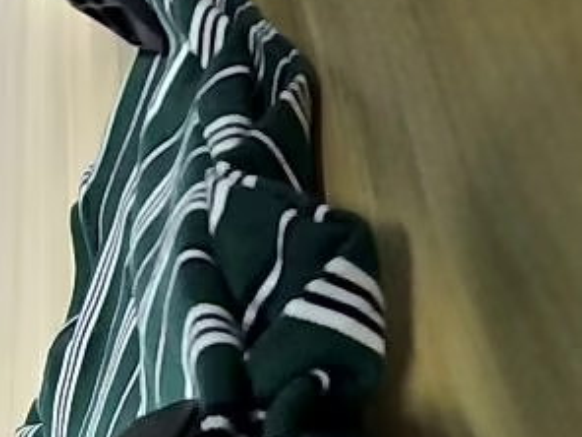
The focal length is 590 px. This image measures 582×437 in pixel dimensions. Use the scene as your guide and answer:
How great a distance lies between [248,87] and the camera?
0.147m

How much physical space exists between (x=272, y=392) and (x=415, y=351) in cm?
2.7

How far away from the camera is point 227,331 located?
0.322 ft

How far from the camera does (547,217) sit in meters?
0.096

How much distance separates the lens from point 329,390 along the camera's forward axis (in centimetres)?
8.9

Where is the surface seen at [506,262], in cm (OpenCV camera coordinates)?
(3.4, 0.7, 9.9)

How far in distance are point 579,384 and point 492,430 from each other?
1.4 centimetres

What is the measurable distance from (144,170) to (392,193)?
0.322 ft

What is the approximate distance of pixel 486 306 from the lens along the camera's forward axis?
3.88 inches

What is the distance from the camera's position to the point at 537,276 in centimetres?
9.5

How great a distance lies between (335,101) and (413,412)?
0.072 metres

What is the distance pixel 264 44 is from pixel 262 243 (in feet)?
0.203

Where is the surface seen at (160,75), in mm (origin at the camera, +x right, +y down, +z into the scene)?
(-42, -44, 201)

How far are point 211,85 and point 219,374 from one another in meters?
0.086

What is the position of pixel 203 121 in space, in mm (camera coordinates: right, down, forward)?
(-21, -23, 150)

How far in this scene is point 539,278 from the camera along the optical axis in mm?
94

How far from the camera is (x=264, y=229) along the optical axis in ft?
0.366

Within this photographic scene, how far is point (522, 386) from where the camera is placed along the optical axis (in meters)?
0.090
